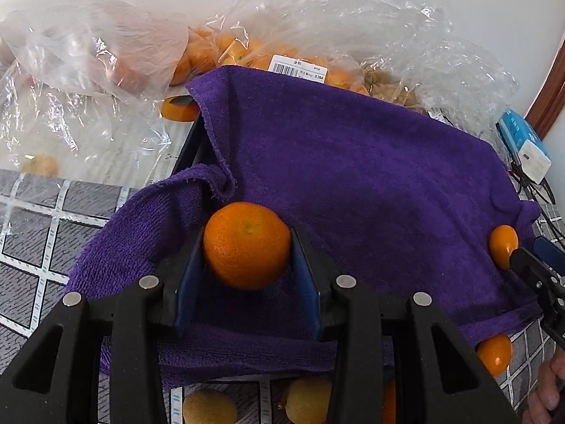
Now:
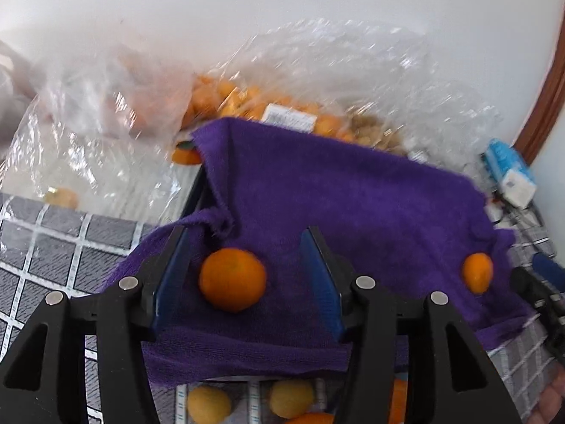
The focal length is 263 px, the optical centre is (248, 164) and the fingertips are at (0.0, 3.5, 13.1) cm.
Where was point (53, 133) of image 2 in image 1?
[31, 96]
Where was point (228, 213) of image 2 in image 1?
[230, 172]
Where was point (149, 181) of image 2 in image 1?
[137, 140]
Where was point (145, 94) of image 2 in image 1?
[132, 42]
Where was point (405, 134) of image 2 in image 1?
[422, 93]
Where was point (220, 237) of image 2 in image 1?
[221, 199]
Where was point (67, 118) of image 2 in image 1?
[46, 74]
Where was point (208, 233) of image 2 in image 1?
[207, 194]
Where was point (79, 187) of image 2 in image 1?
[59, 151]
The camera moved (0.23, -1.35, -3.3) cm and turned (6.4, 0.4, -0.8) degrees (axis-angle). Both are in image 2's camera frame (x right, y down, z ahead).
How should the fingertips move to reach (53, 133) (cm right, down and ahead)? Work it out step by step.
Match in image 1: (31, 96)
Lens distortion: too large to triangulate
Depth by eye ~ 18.9 cm
Right of the camera ~ -17.7 cm
Down from the camera ~ -2.8 cm
From the fingertips = (right, down, depth) - fingertips = (-17.7, -2.8, 18.9) - (0.0, 3.5, 13.1) = (-17.7, -6.3, 5.8) cm
Between the fingers? no
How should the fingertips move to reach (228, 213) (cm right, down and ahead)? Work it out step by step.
Match in image 1: (230, 172)
Lens distortion: small
Corrected for the turn = (230, 172) rotated by (-6.4, -0.4, 0.8) degrees = (228, 201)
Shift in y = 201 - 213 = -12 px
Pixels from centre = 201 - 164 = 37 px
Depth = (focal length * move down - pixels from centre * move ahead) / shift = (263 * (-1.35) - 37 * (-3.3)) / (-12) = (-355.05 - (-122.1)) / (-12) = -232.95 / (-12) = 19.4 cm
Right of the camera = (x - centre x) * depth / focal length = (228 - 248) * 19.4 / 263 = -1.5 cm
Down from the camera = (y - centre y) * depth / focal length = (213 - 164) * 19.4 / 263 = 3.6 cm
From the fingertips = (right, down, depth) - fingertips = (-1.5, 3.6, 19.4) - (0.0, 3.5, 13.1) = (-1.5, 0.1, 6.3) cm
Between the fingers? no
